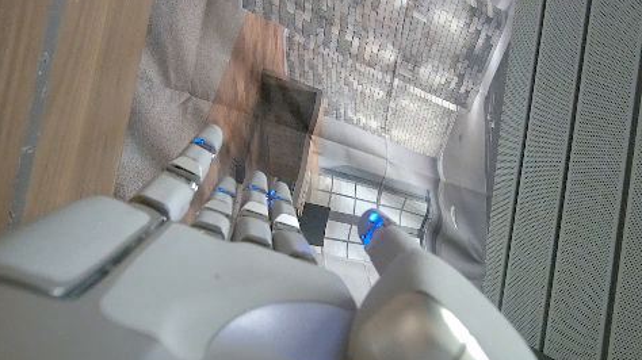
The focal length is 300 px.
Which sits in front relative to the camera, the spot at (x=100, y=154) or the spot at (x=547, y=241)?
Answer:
The spot at (x=100, y=154) is nearer the lens.
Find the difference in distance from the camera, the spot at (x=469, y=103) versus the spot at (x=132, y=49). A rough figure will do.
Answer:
Roughly 0.36 m.
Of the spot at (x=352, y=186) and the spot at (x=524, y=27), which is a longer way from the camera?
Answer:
The spot at (x=524, y=27) is the more distant one.
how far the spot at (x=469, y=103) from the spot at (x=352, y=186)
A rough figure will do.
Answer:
That's roughly 0.38 m.
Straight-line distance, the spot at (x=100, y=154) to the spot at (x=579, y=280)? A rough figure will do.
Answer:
Approximately 1.60 m.
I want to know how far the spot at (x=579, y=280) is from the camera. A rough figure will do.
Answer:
Approximately 1.23 m.
